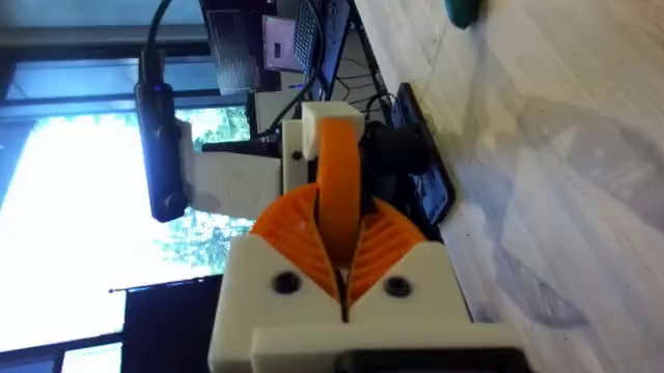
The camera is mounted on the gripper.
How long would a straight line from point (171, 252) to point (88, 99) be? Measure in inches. Approximately 70.7 inches.
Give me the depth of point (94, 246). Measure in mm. Approximately 2972 millimeters.
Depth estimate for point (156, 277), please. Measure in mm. Approximately 2916 millimeters.
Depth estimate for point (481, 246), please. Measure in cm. Approximately 38.8 centimeters.
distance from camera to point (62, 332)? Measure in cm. Approximately 261.4 centimeters.
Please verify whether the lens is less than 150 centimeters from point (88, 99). No.
